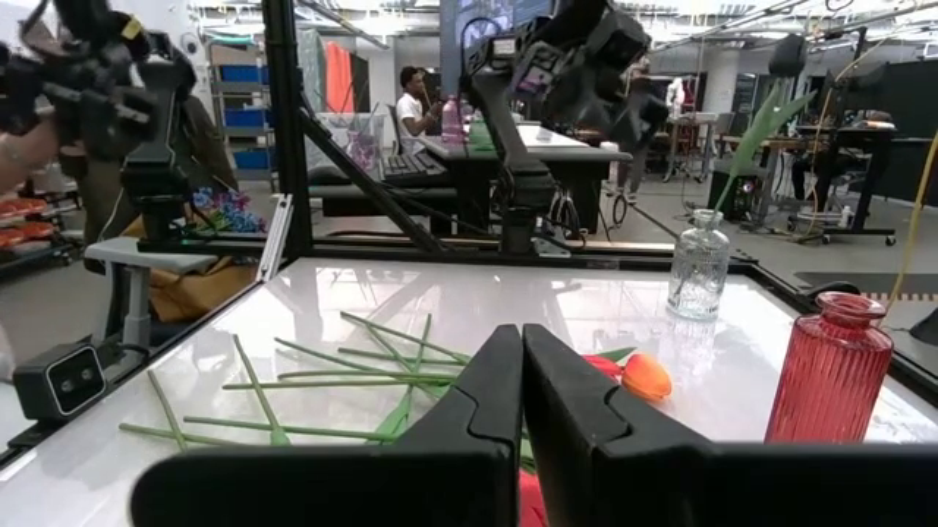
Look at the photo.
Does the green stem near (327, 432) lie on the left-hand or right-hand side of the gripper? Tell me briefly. Left, judging by the image.
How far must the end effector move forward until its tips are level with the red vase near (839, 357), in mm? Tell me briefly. 151 mm.
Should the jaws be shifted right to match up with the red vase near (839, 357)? Yes
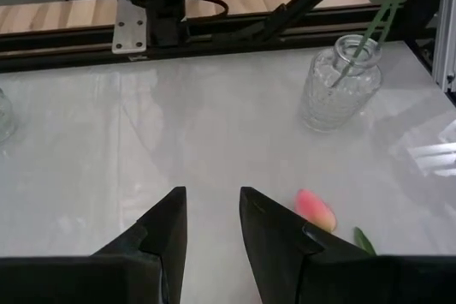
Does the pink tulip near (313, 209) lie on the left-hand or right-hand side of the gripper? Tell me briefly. Right, judging by the image.
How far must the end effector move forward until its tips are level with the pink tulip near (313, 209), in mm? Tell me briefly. 127 mm.
